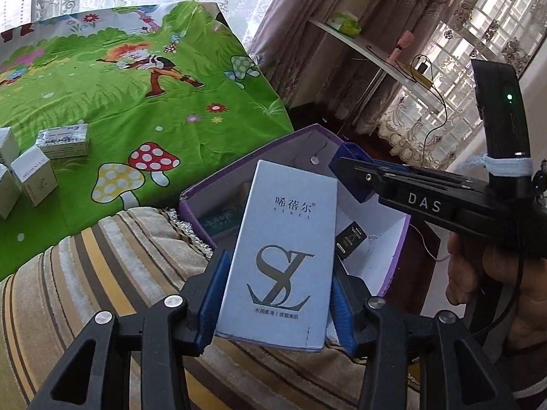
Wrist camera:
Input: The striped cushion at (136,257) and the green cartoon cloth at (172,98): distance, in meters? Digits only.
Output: 0.29
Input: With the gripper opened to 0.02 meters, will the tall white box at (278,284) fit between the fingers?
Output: No
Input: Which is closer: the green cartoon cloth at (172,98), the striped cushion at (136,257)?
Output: striped cushion
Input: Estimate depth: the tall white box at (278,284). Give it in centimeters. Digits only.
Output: 9
